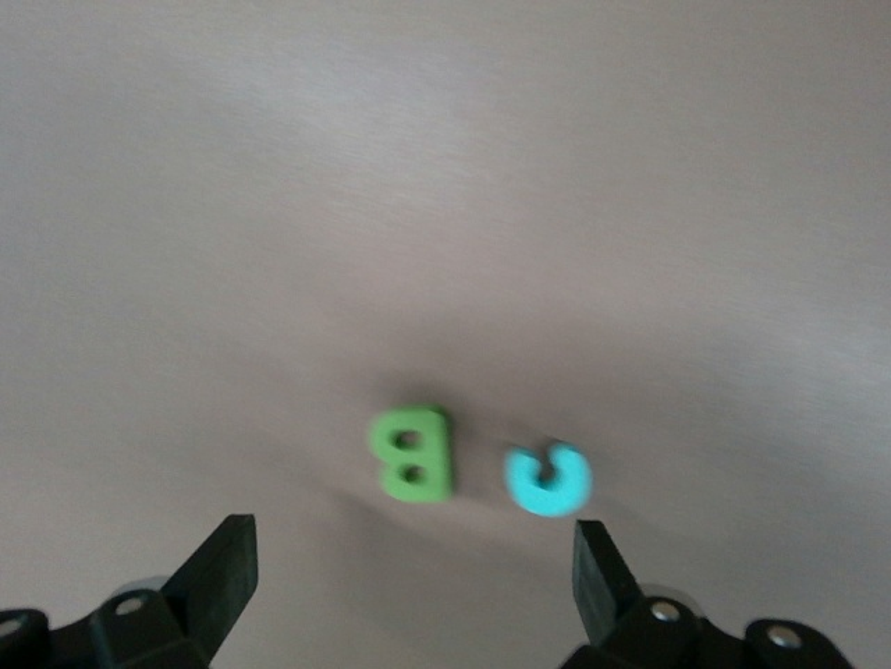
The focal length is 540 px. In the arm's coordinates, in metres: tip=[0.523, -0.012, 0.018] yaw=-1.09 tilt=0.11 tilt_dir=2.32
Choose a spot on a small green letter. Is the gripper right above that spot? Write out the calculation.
Small green letter: at (409, 435)
Spot straight below the gripper: (427, 510)
Error right in the image ≈ -0.004 m
Error up in the image ≈ 0.029 m
Image right, in the arm's axes = (cos(yaw), sin(yaw)) = (cos(-1.09), sin(-1.09)) = (0.462, -0.887)
Image up, in the arm's axes = (-sin(yaw), cos(yaw)) = (0.887, 0.462)
Move = error right × image right + error up × image up = -0.004 × (0.462, -0.887) + 0.029 × (0.887, 0.462) = (0.024, 0.017) m
Goal = tip + move = (0.523, -0.012) + (0.024, 0.017) = (0.547, 0.005) m
Length of the move = √(0.024² + 0.017²) = 0.029 m
Lined up (within 0.02 m)? 0.029 ≥ 0.02, so no
